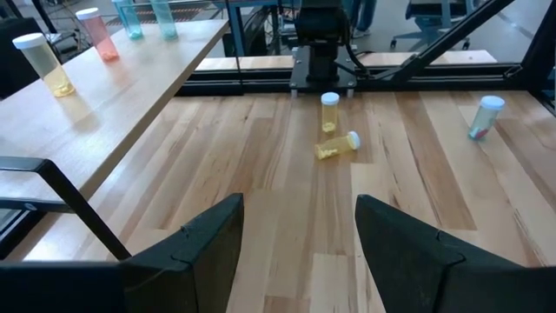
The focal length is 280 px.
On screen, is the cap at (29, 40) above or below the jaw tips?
above
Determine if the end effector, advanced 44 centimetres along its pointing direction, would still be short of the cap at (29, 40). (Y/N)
N
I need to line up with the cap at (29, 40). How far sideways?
left: 0.256 metres
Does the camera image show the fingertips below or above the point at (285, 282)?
above
